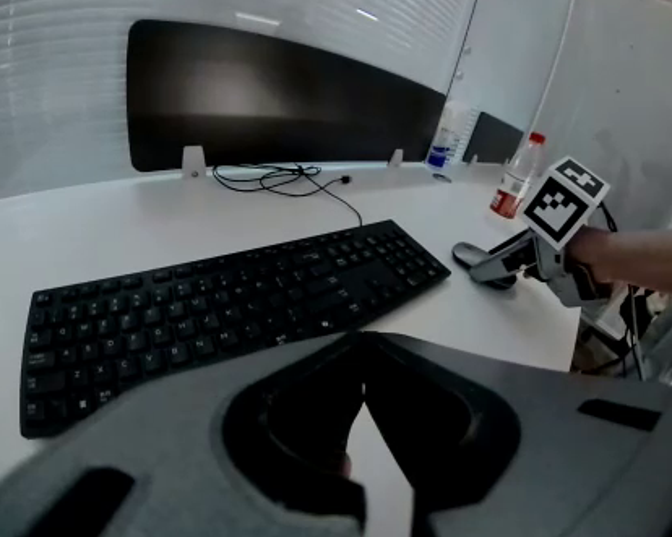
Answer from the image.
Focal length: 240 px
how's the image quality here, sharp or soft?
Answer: A bit soft, with wide-angle distortion
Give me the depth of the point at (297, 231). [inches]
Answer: 13.4 in
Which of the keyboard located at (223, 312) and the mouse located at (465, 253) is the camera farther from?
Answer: the mouse
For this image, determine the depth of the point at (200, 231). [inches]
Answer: 11.7 in
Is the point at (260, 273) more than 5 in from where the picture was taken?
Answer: yep
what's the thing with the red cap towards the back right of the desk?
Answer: It's a clear plastic bottle with a label and some red on it.
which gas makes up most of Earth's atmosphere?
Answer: Nitrogen
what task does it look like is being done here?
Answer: Grasping or moving a computer mouse, it seems
